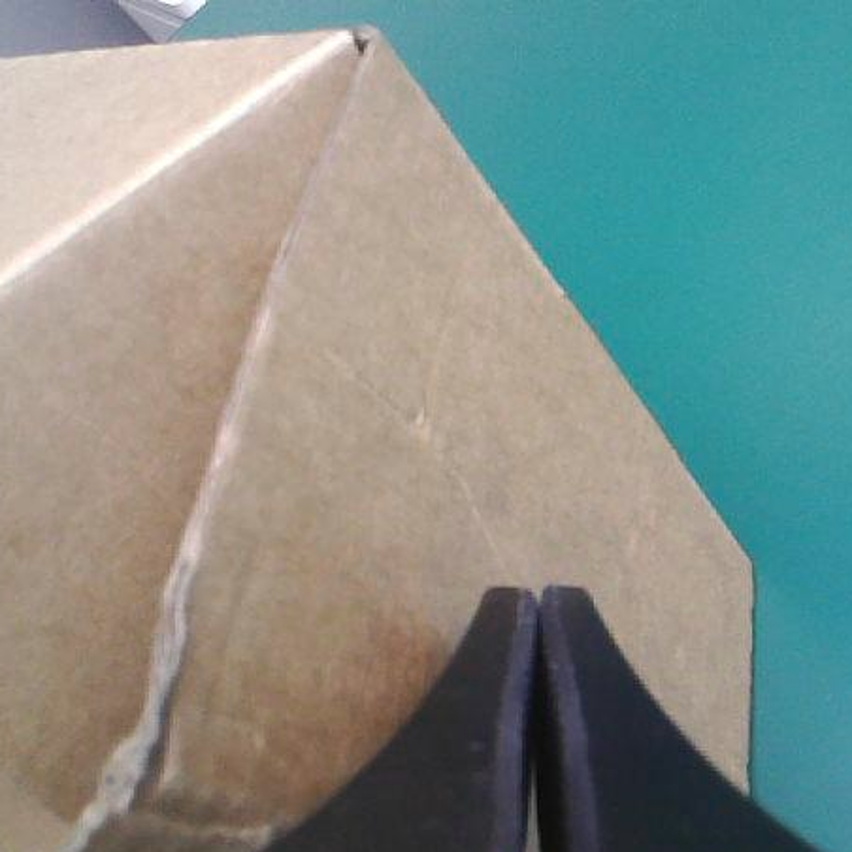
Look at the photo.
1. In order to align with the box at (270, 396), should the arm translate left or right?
left
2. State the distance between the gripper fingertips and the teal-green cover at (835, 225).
about 216 mm
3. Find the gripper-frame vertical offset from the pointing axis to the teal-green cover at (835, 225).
23 mm up
